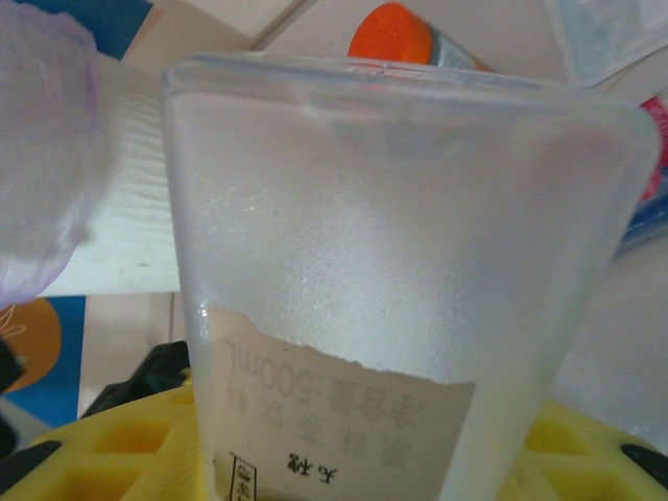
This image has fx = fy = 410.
closer to camera: point (x=321, y=159) or point (x=49, y=73)? Answer in a sentence.
=> The closer one is point (x=321, y=159).
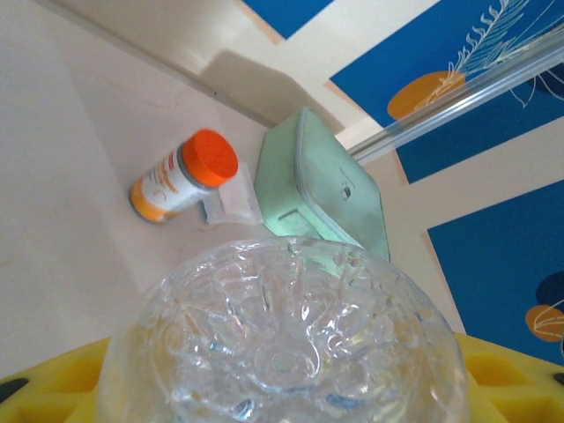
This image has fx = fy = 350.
closer to camera: point (x=73, y=86) or point (x=220, y=272)? Answer in a sentence.
=> The closer one is point (x=220, y=272).
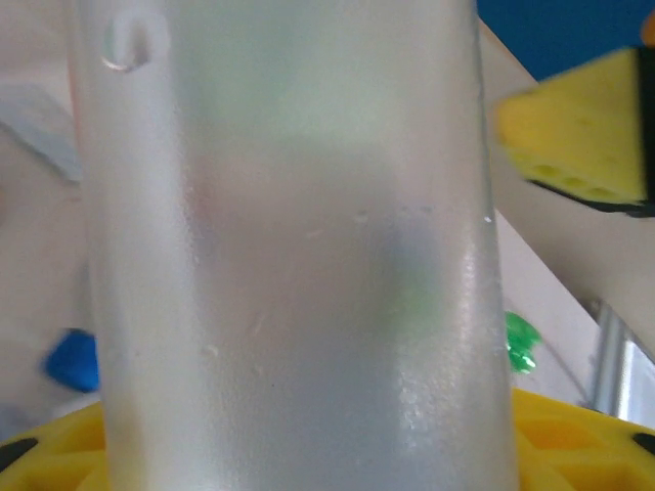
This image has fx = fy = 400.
closer to camera: point (x=531, y=267) or point (x=190, y=128)? Answer in a sentence.
=> The closer one is point (x=190, y=128).
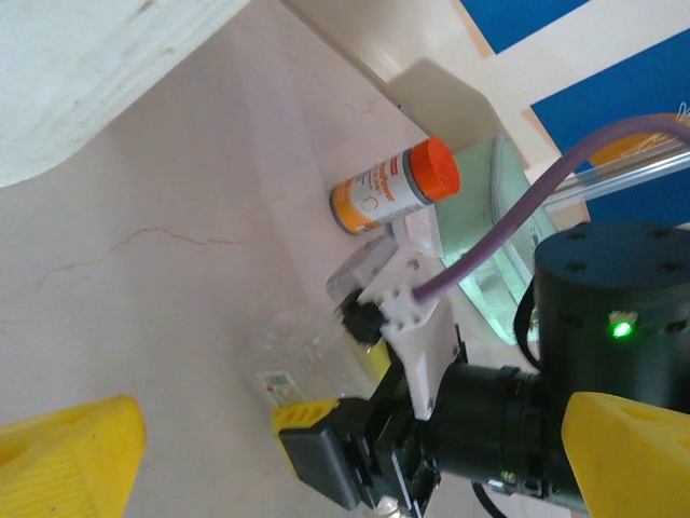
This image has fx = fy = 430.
closer to camera: point (x=274, y=222) or point (x=124, y=444)? Answer in a sentence.
=> The closer one is point (x=124, y=444).
